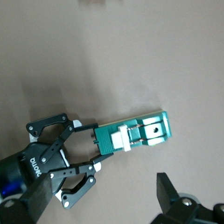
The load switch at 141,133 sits 28.0 centimetres from the camera.
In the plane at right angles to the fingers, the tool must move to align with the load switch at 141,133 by 5.0 centimetres right and 1.4 centimetres up.
